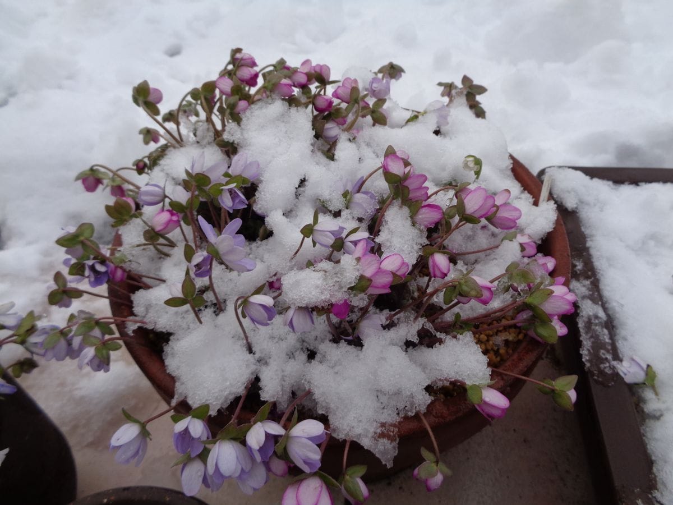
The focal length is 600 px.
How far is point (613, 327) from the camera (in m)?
0.361
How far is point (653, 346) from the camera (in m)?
0.354
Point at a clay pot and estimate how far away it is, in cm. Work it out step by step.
Location: (410, 430)
Opposite edges: (178, 409), (544, 349)
Span in pixels = √((544 − 178)² + (409 − 349)²) = 371 px
Actual span ≈ 17.2 cm
Depth = focal length × actual span / span in pixels = 600 × 17.2 / 371 = 27.8 cm
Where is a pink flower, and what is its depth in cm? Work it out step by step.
Location: (505, 212)
Opposite edges: (504, 189), (505, 229)
Span in pixels = √((505 − 504)² + (229 − 189)²) = 40 px
Actual span ≈ 1.8 cm
Depth = focal length × actual span / span in pixels = 600 × 1.8 / 40 = 27.0 cm
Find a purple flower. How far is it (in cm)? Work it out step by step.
Location: (229, 244)
Opposite edges: (199, 215), (249, 270)
Span in pixels = √((249 − 199)² + (270 − 215)²) = 74 px
Actual span ≈ 3.0 cm
Depth = focal length × actual span / span in pixels = 600 × 3.0 / 74 = 24.3 cm
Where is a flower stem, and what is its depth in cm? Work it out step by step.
Location: (430, 434)
Opposite edges: (420, 411), (438, 460)
Span in pixels = √((438 − 420)² + (460 − 411)²) = 52 px
Actual span ≈ 2.1 cm
Depth = focal length × actual span / span in pixels = 600 × 2.1 / 52 = 24.2 cm
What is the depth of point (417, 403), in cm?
26.1
